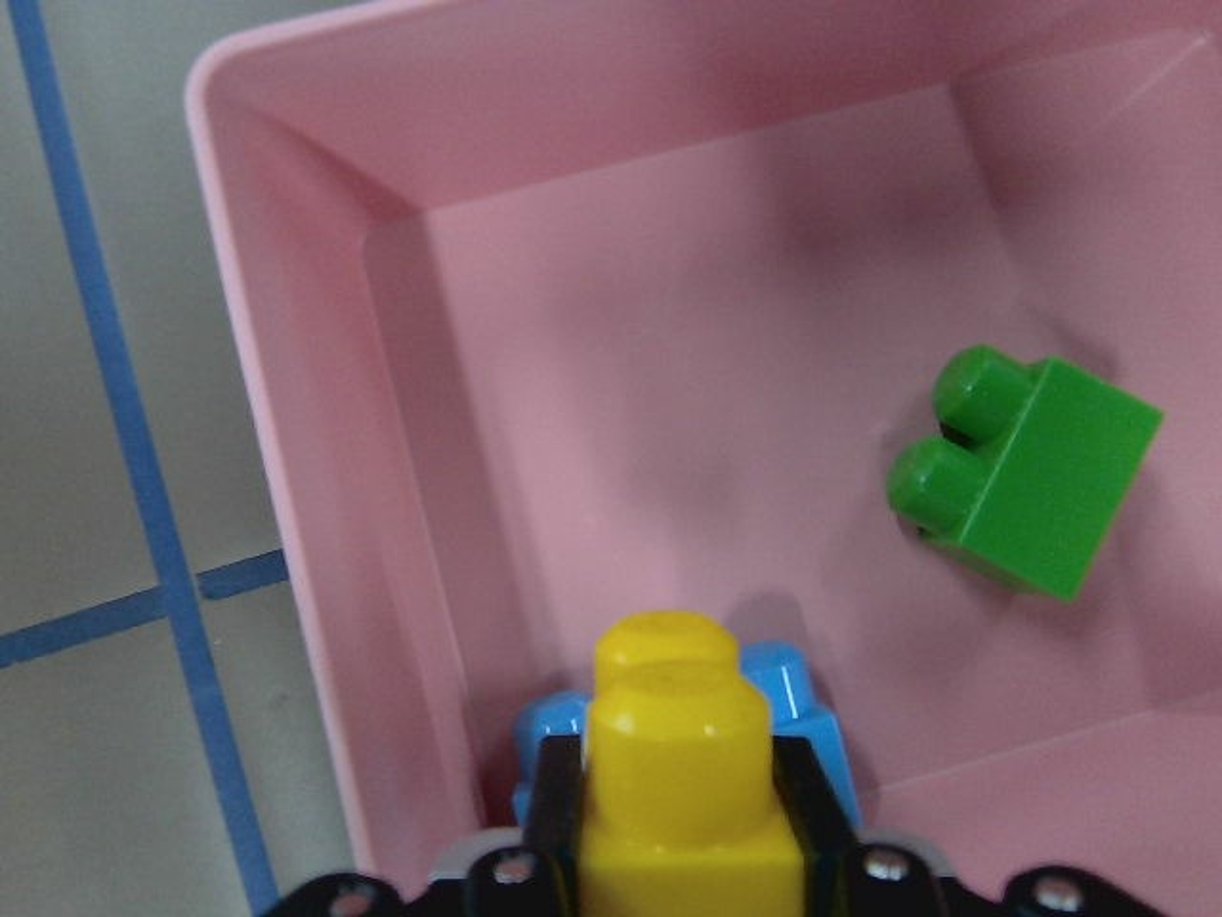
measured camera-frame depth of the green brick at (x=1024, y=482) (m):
0.257
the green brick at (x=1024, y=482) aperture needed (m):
0.056
